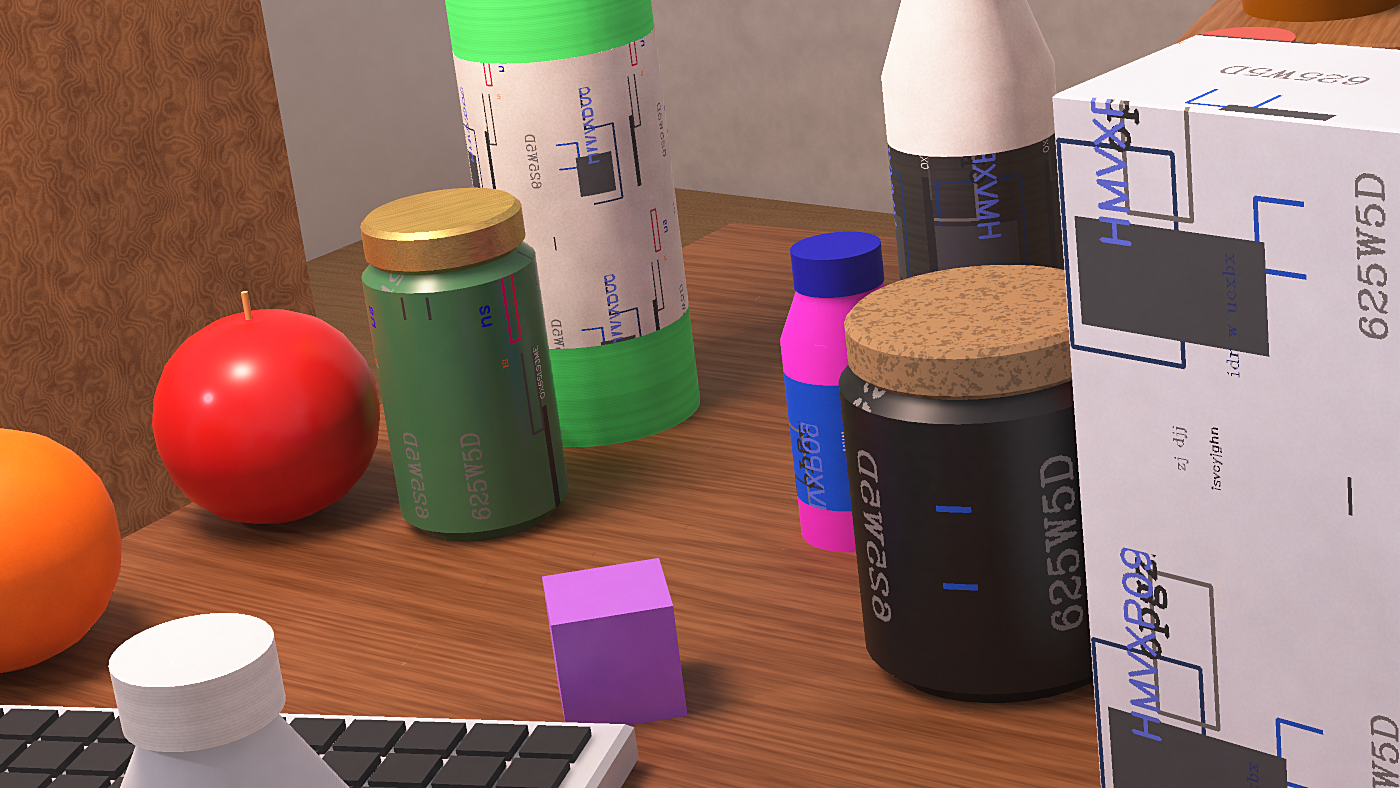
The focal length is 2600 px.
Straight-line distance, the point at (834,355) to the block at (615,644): 138 mm.
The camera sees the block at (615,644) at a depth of 760 mm.
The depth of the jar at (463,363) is 885 mm.
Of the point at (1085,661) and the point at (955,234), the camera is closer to the point at (1085,661).
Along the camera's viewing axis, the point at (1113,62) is 3787 mm out.
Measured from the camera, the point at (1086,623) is 746 mm away.
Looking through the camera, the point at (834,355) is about 844 mm away.
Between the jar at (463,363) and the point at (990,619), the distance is 231 mm.
